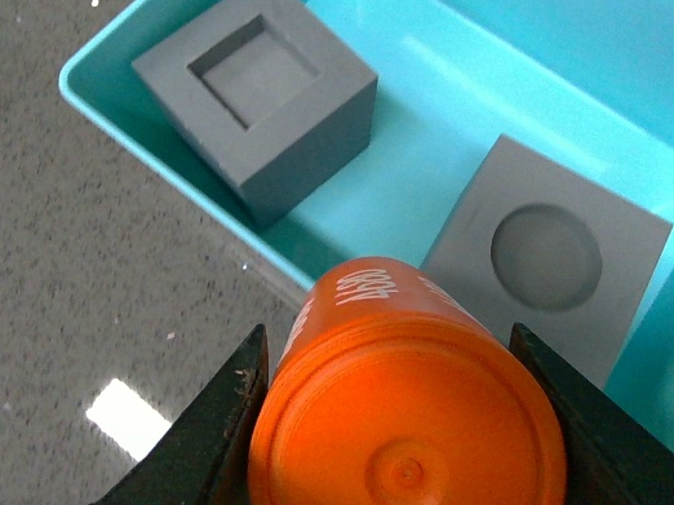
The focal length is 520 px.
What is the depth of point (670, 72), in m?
0.288
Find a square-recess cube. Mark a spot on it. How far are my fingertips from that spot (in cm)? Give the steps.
Where the fingertips would meet: at (374, 341), depth ≈ 10.0 cm
Square-recess cube: at (260, 87), depth ≈ 26.8 cm
Ahead = object depth - fingertip depth = 26.8 - 10.0 = 16.8 cm
Right of the fingertips ≈ -4.6 cm
Down from the fingertips ≈ -9.5 cm
Total distance = √(ahead² + right² + down²) = √(16.8² + (-4.6)² + (-9.5)²) = 19.8 cm
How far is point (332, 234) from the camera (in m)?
0.313
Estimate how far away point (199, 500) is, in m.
0.061
